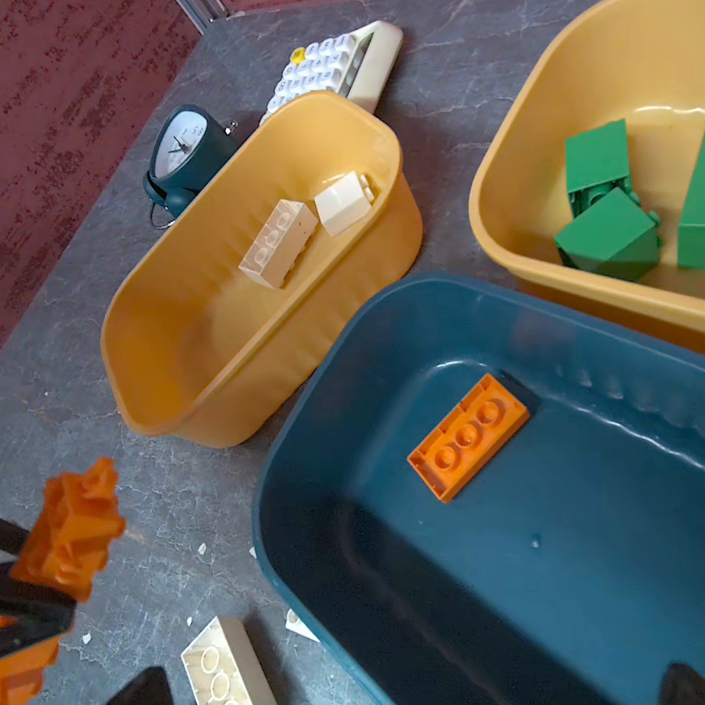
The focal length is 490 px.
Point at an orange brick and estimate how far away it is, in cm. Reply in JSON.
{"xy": [489, 416], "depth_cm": 26.9}
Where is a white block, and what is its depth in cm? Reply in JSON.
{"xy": [234, 697], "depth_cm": 26.9}
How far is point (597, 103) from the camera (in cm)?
29.3
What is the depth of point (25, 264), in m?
0.637
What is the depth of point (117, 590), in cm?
36.5
